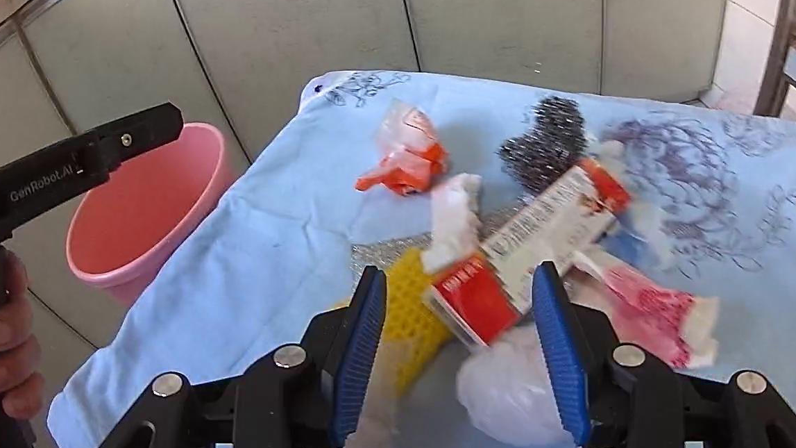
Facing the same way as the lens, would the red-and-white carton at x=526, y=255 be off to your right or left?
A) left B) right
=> B
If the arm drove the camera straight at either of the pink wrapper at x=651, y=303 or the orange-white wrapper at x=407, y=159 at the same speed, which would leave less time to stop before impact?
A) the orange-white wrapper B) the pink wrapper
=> B
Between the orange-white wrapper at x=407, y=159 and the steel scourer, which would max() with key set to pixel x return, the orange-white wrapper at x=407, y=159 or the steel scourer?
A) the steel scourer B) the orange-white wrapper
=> A
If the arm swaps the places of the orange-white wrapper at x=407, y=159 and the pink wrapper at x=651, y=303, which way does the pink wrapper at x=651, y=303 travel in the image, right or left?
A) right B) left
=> B
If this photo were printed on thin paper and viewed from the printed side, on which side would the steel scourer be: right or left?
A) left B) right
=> B
